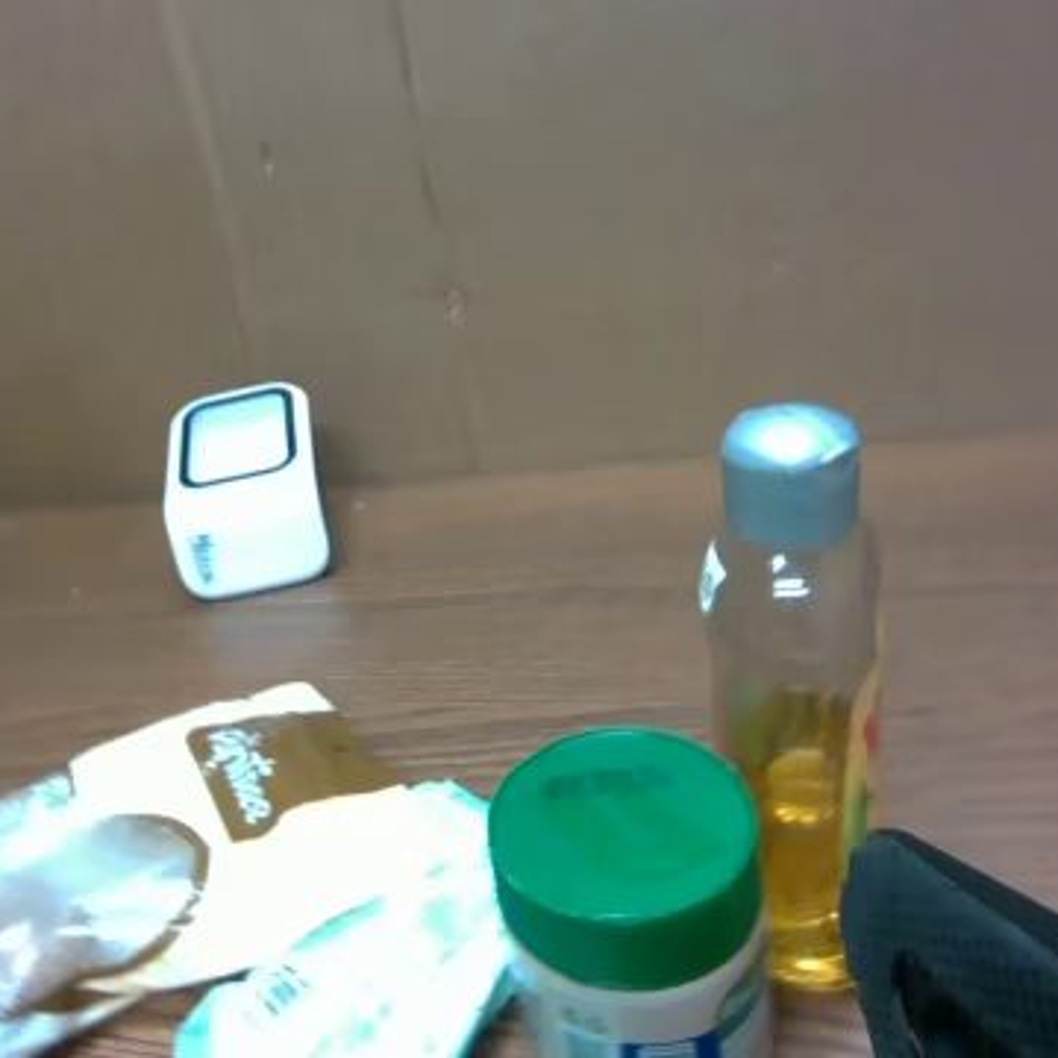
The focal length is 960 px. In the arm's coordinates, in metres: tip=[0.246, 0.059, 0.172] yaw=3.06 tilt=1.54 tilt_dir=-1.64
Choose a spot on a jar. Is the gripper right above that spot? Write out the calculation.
Jar: at (624, 853)
Going straight down, the gripper lands: below the picture
Offset right in the picture ≈ 0.034 m
Offset up in the picture ≈ 0.094 m
Picture right, in the arm's axes = (cos(yaw), sin(yaw)) = (cos(3.06), sin(3.06)) = (-0.997, 0.082)
Picture up, in the arm's axes = (-sin(yaw), cos(yaw)) = (-0.082, -0.997)
Move = offset right * picture right + offset up * picture up = 0.034 * (-0.997, 0.082) + 0.094 * (-0.082, -0.997) = (-0.042, -0.091) m
New position = tip + move = (0.246, 0.059) + (-0.042, -0.091) = (0.204, -0.032) m
Distance to move = sqrt((-0.042)^2 + (-0.091)^2) = 0.100 m
Lined up (within 0.02 m)? 0.100 >= 0.02, so no
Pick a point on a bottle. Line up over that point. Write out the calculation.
Bottle: at (794, 706)
Going straight down, the gripper lands: below the picture
Offset right in the picture ≈ 0.083 m
Offset up in the picture ≈ 0.119 m
Picture right, in the arm's axes = (cos(yaw), sin(yaw)) = (cos(3.06), sin(3.06)) = (-0.997, 0.082)
Picture up, in the arm's axes = (-sin(yaw), cos(yaw)) = (-0.082, -0.997)
Move = offset right * picture right + offset up * picture up = 0.083 * (-0.997, 0.082) + 0.119 * (-0.082, -0.997) = (-0.093, -0.112) m
New position = tip + move = (0.246, 0.059) + (-0.093, -0.112) = (0.153, -0.053) m
Distance to move = sqrt((-0.093)^2 + (-0.112)^2) = 0.146 m
Lined up before the move (within 0.02 m)? 0.146 >= 0.02, so no
